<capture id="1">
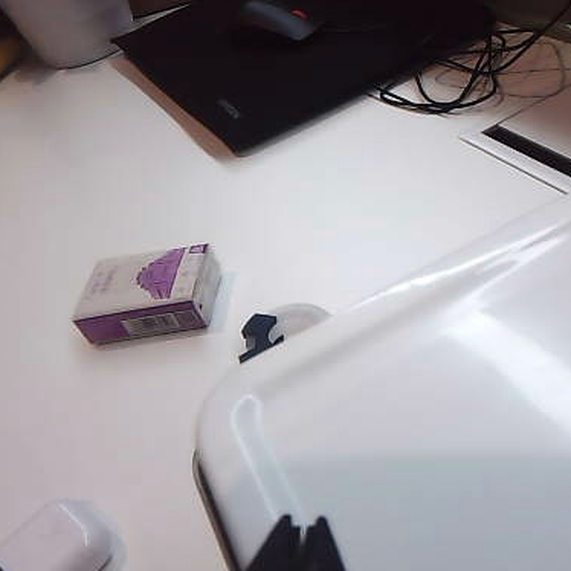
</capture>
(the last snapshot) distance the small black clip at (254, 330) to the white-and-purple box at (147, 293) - 7.7 cm
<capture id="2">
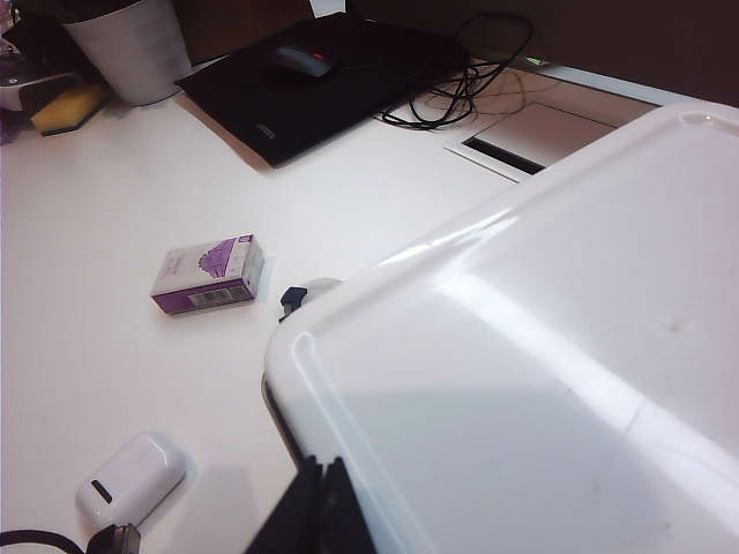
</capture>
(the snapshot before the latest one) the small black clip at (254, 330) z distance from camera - 37.7 cm
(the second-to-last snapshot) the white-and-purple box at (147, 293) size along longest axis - 8.4 cm
